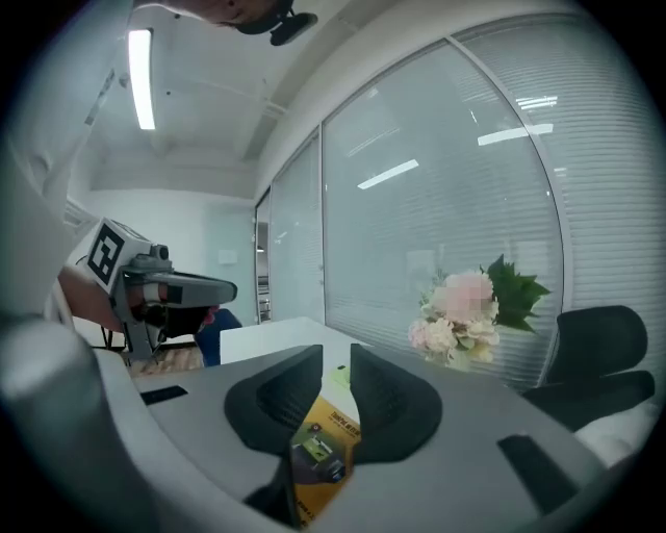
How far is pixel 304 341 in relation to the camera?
0.728m

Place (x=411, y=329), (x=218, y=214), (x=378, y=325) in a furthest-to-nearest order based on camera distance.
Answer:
(x=218, y=214) → (x=378, y=325) → (x=411, y=329)

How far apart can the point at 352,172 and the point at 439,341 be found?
87.8 cm

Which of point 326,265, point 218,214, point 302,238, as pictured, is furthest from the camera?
point 218,214

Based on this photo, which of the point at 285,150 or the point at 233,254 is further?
the point at 233,254

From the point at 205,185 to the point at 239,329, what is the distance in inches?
97.67

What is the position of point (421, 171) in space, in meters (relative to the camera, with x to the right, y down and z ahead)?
(0.338, -0.368, 0.508)

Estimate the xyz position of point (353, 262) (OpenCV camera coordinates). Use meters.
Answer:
(0.096, -0.019, 0.797)

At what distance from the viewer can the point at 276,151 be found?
67.41 inches

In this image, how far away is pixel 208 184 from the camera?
196.3cm

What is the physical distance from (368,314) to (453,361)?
565 mm

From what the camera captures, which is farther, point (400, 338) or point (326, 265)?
point (326, 265)

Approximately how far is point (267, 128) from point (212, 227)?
1.785 m

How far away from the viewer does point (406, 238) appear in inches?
22.75

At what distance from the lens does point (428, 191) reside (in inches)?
19.60

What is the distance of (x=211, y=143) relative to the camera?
6.014 ft

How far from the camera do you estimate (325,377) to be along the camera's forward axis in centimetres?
45.5

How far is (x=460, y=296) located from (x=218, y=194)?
3030 mm

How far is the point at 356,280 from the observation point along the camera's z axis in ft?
2.565

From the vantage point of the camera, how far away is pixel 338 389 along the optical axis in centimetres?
39.5

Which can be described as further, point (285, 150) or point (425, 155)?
point (285, 150)

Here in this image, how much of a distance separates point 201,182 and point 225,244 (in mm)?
1106

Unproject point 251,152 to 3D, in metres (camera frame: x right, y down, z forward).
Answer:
(-1.508, -2.071, 2.293)
